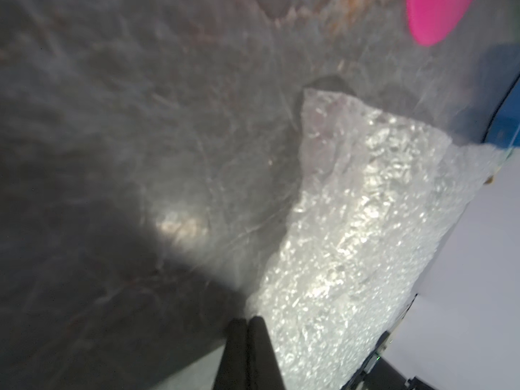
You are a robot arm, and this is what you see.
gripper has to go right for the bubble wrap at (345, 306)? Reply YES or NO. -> YES
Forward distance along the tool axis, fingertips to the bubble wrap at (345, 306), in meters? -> 0.068 m
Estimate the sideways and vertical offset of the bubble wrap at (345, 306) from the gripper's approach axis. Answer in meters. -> 0.080 m right, then 0.068 m down
